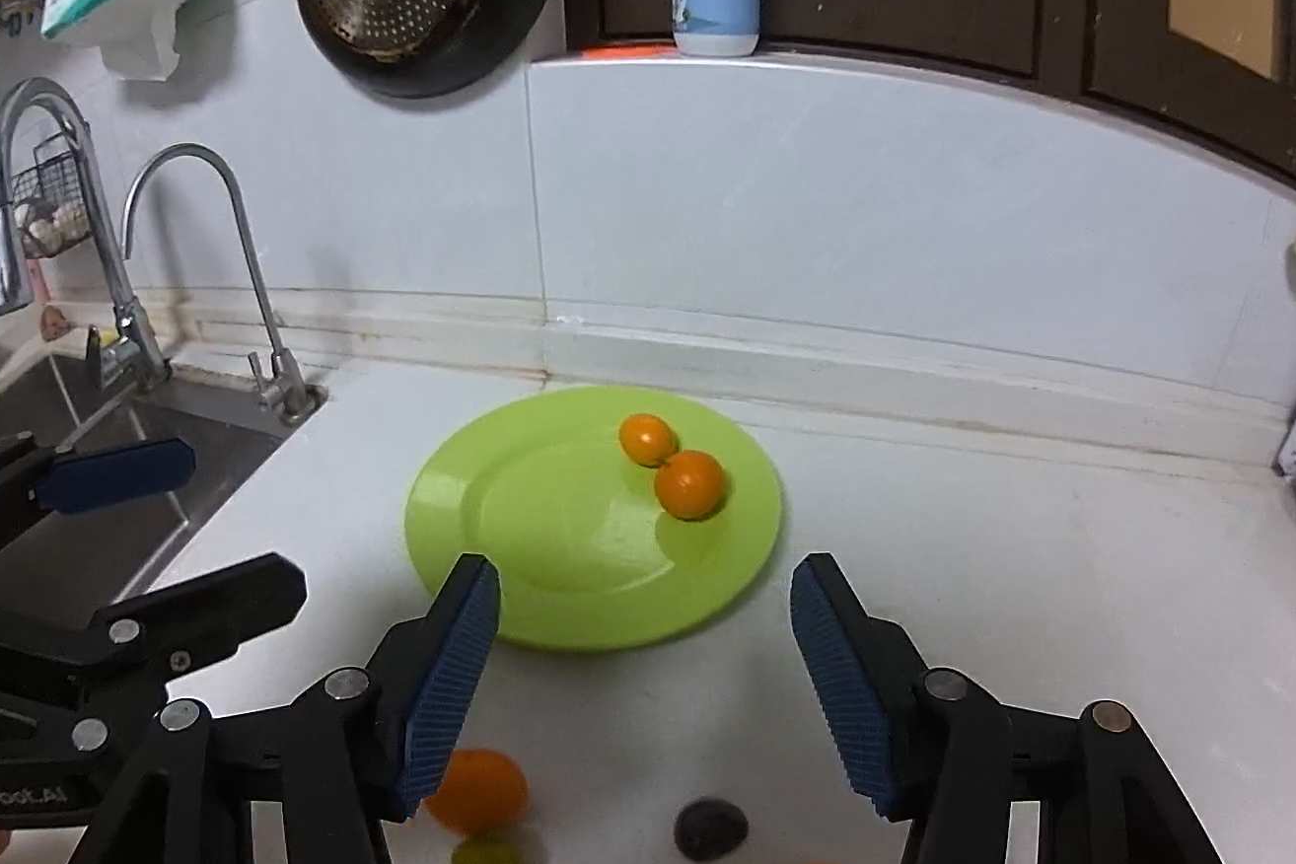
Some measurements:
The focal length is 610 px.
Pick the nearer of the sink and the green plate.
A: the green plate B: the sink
A: the green plate
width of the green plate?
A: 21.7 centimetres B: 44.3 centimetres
A: 21.7 centimetres
